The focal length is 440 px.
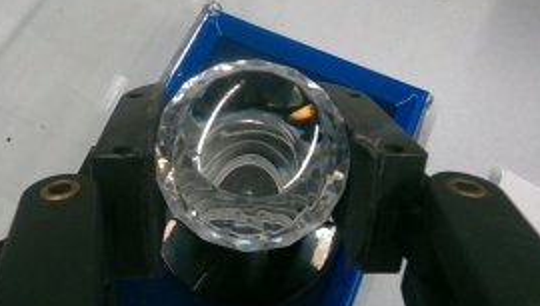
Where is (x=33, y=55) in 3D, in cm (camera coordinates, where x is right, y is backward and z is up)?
(-9.5, -16.3, 3.9)

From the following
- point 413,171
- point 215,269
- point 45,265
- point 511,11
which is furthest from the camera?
point 511,11

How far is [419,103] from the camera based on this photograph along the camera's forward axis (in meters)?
0.150

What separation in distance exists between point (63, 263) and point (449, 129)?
146 millimetres

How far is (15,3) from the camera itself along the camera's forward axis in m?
0.171

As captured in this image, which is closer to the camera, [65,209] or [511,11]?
[65,209]

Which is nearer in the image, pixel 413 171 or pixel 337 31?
pixel 413 171

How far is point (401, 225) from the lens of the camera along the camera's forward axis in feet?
0.288

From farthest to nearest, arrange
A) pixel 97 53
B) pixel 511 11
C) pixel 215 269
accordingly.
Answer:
pixel 511 11
pixel 97 53
pixel 215 269

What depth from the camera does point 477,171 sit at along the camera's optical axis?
0.531 feet

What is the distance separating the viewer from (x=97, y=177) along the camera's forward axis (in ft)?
0.253

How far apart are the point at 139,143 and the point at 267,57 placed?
0.084 m

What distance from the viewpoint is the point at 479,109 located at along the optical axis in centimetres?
17.1

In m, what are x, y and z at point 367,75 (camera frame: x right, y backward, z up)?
(0.033, -0.154, 0.027)

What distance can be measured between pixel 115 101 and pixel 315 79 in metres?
0.075

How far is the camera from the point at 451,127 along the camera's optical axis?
16.7 cm

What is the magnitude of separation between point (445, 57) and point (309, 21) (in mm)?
55

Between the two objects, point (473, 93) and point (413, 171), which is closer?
point (413, 171)

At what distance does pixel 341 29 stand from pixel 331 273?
0.324 ft

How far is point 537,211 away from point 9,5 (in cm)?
21.7

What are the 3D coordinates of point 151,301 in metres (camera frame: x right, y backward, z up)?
(-0.034, -0.122, -0.043)

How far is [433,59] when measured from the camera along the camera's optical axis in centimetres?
17.7

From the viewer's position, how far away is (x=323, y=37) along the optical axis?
17.7 centimetres
